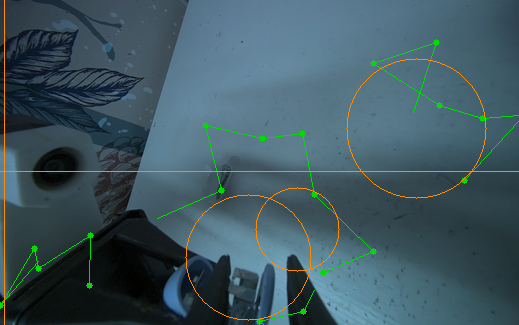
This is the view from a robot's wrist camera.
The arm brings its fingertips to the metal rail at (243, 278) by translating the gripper 0.7 cm to the left, 1.4 cm down and 0.2 cm forward.
